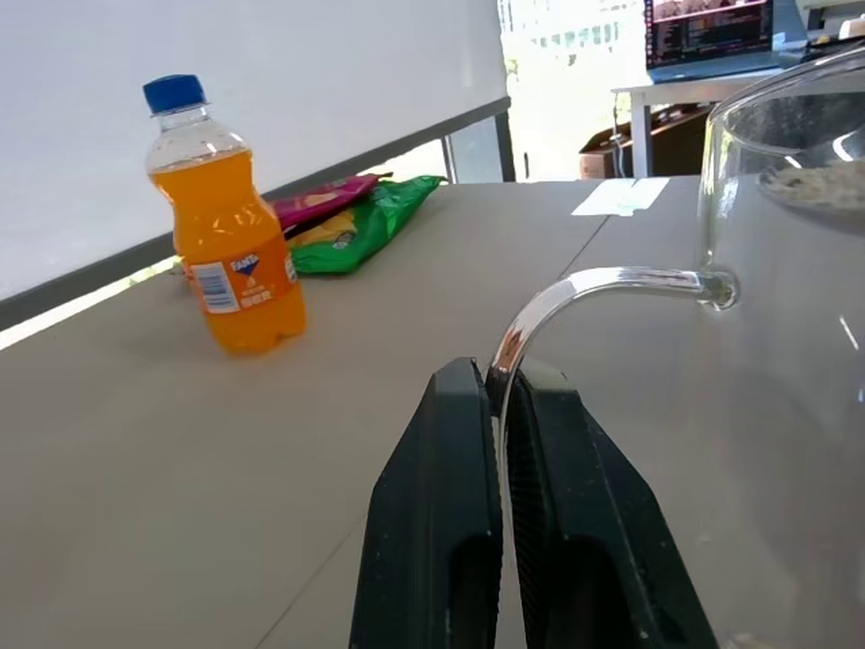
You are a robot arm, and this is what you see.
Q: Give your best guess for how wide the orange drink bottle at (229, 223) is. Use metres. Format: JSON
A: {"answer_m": 0.05}
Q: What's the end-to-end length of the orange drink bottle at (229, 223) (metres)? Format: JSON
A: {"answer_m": 0.16}
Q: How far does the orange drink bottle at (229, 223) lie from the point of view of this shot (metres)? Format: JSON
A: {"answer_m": 0.30}
